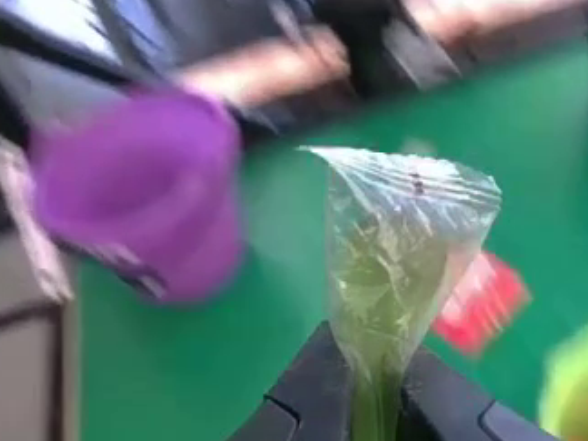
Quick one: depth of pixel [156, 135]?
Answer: Maybe 53.3 cm.
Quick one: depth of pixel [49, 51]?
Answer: Maybe 52.4 cm.
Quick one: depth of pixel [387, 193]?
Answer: Maybe 8.7 cm.
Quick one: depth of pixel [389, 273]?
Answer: Maybe 8.6 cm.
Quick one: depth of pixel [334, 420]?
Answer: Maybe 6.8 cm.
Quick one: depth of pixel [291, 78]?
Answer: Maybe 73.0 cm.
